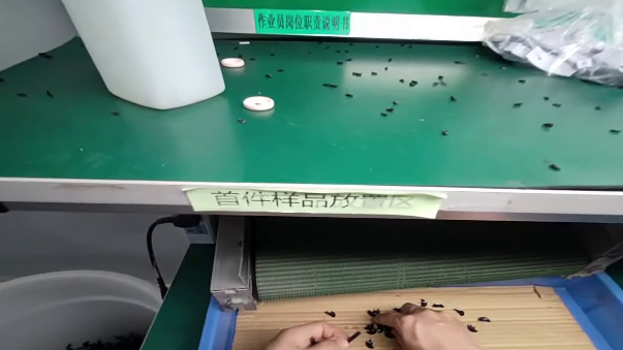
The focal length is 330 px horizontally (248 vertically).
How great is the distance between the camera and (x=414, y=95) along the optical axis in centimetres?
23.8

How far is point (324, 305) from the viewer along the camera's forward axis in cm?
45.9

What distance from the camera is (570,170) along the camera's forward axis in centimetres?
14.8

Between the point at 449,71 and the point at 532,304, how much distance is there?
0.472m

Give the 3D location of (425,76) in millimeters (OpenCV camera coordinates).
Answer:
(91, -103, 278)

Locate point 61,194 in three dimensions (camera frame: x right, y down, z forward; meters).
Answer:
(-0.105, 0.012, 0.142)

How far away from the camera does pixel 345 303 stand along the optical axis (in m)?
0.463

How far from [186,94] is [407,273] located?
0.331m

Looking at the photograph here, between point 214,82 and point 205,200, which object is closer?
point 205,200

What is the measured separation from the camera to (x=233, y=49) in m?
0.342

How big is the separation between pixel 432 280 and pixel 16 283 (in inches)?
34.61

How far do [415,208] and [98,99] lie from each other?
0.688ft

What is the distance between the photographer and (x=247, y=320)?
1.434 feet

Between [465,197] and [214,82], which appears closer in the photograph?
[465,197]

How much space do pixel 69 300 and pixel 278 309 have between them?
649 mm

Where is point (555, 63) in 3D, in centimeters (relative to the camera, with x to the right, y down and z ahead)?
(20.5, -12.2, 28.9)

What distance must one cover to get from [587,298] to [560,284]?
43mm

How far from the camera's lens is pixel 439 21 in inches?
13.48

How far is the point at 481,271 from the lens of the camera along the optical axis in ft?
1.261

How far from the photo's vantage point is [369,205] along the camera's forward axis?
14.5 cm
